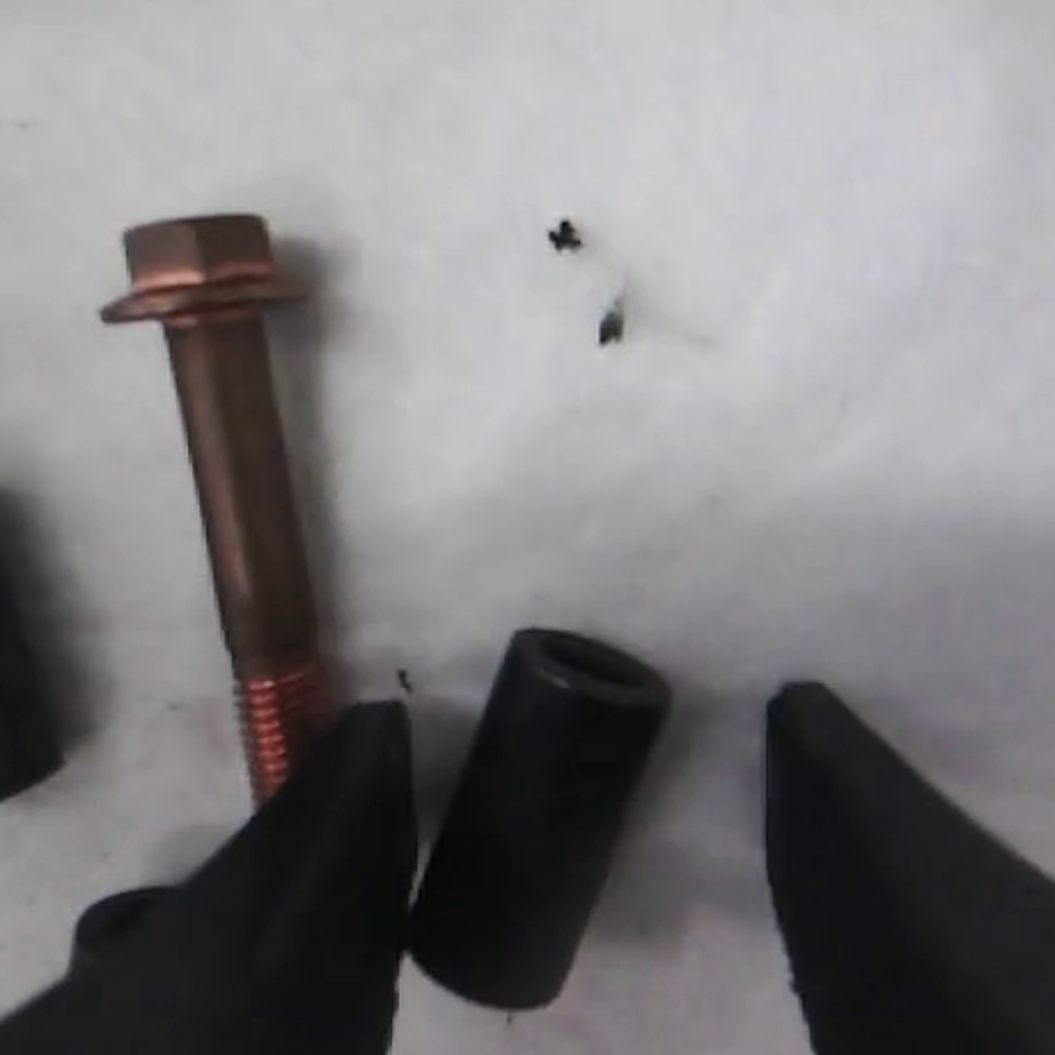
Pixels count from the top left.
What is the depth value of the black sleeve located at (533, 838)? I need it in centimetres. 11.1 centimetres
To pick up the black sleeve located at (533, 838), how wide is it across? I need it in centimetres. 1.8 centimetres
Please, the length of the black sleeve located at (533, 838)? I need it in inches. 1.5 inches
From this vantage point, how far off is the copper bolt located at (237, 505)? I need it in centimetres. 11.9 centimetres
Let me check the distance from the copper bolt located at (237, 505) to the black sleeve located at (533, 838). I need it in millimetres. 46 millimetres
